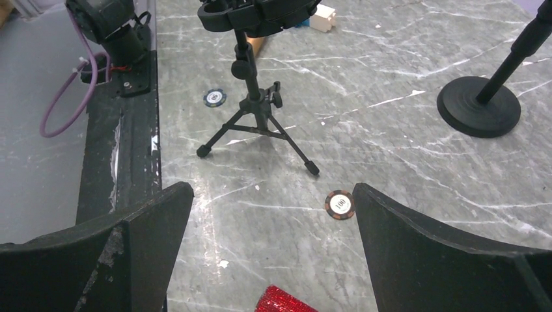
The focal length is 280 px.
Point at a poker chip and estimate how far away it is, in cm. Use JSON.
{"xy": [340, 203], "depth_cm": 36.8}
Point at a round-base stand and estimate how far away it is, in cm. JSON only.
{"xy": [483, 120], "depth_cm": 39.6}
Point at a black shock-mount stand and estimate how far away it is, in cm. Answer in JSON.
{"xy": [478, 104], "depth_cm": 40.8}
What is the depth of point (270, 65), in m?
0.514
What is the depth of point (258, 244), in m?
0.352
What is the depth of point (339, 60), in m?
0.506
